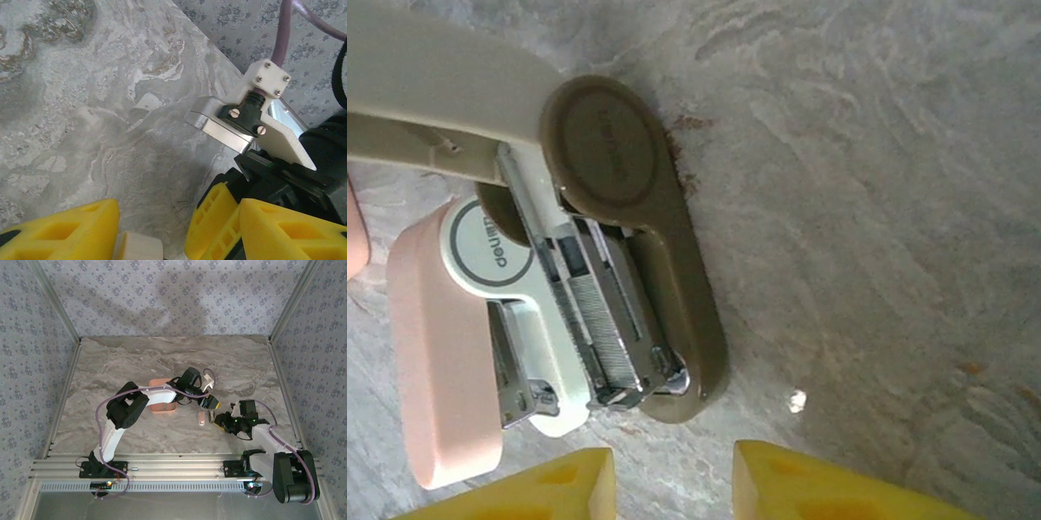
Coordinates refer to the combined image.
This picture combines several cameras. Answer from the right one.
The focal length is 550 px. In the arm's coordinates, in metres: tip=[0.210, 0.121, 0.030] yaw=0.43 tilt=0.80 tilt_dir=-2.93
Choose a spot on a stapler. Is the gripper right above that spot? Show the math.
Stapler: pixel (567, 305)
Spot straight below the gripper: (741, 423)
Offset right in the picture ~ -0.028 m
Offset up in the picture ~ 0.023 m
Picture right, in the arm's axes = (cos(yaw), sin(yaw)) = (cos(0.43), sin(0.43)) = (0.909, 0.417)
Picture up, in the arm's axes = (-sin(yaw), cos(yaw)) = (-0.417, 0.909)
Move = offset right * picture right + offset up * picture up = -0.028 * (0.909, 0.417) + 0.023 * (-0.417, 0.909) = (-0.035, 0.009) m
New position = tip + move = (0.210, 0.121) + (-0.035, 0.009) = (0.175, 0.130) m
Length of the move = sqrt((-0.035)**2 + 0.009**2) = 0.036 m
Lined up (within 0.02 m)? 0.036 >= 0.02, so no
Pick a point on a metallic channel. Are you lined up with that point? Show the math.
Metallic channel: pixel (600, 307)
Spot straight below the gripper: (741, 423)
Offset right in the picture ~ -0.021 m
Offset up in the picture ~ 0.025 m
Picture right, in the arm's axes = (cos(yaw), sin(yaw)) = (cos(0.43), sin(0.43)) = (0.909, 0.417)
Picture up, in the arm's axes = (-sin(yaw), cos(yaw)) = (-0.417, 0.909)
Move = offset right * picture right + offset up * picture up = -0.021 * (0.909, 0.417) + 0.025 * (-0.417, 0.909) = (-0.030, 0.014) m
New position = tip + move = (0.210, 0.121) + (-0.030, 0.014) = (0.180, 0.135) m
Length of the move = sqrt((-0.030)**2 + 0.014**2) = 0.033 m
Lined up (within 0.02 m)? 0.033 >= 0.02, so no
